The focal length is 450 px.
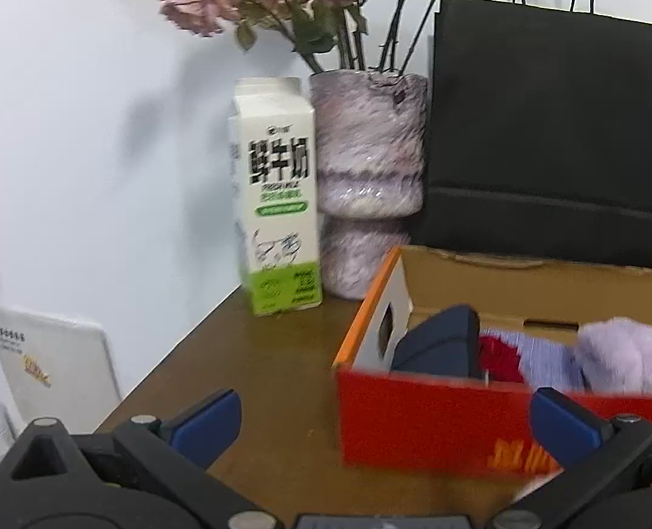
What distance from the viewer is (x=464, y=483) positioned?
0.749ft

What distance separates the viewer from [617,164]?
372 millimetres

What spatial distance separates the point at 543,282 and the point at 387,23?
35.3 centimetres

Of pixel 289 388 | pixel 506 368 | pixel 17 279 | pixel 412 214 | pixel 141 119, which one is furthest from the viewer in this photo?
pixel 17 279

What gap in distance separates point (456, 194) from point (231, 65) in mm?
347

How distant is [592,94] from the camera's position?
0.36 m

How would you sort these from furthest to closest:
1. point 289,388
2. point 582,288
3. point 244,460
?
point 582,288
point 289,388
point 244,460

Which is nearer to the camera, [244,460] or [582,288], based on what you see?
[244,460]

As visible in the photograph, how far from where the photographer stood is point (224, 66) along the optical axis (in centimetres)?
56.0

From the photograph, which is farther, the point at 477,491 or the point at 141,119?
the point at 141,119

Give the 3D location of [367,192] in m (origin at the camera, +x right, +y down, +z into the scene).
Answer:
(0.039, -0.069, 0.434)

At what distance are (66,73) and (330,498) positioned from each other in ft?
2.44

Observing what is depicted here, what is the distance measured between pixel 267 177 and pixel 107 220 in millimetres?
407

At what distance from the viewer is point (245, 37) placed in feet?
1.23

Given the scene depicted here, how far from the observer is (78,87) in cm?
62.4

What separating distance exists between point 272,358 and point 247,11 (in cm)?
31.6

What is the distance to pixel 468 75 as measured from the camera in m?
0.40

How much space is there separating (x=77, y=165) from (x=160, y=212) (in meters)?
0.19

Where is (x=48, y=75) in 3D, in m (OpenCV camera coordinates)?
(-0.493, -0.327, 0.632)

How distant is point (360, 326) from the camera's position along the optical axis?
0.27 metres

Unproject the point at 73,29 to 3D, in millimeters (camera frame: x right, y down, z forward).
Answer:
(-433, -387, 595)

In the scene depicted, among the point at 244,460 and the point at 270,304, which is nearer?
the point at 244,460

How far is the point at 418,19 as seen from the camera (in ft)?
1.56
